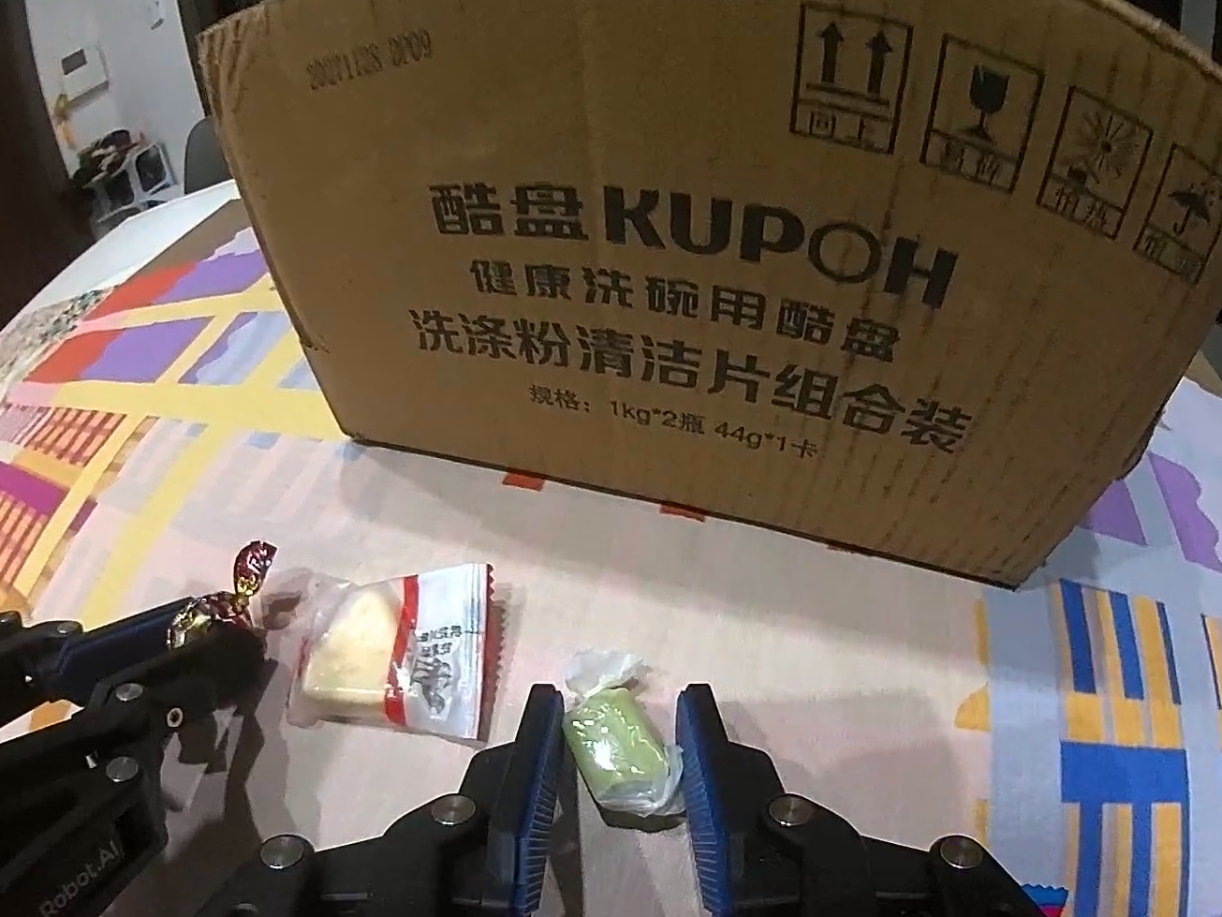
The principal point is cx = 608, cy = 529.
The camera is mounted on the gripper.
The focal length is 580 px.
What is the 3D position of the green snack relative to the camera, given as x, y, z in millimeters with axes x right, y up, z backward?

(-1, -40, -114)

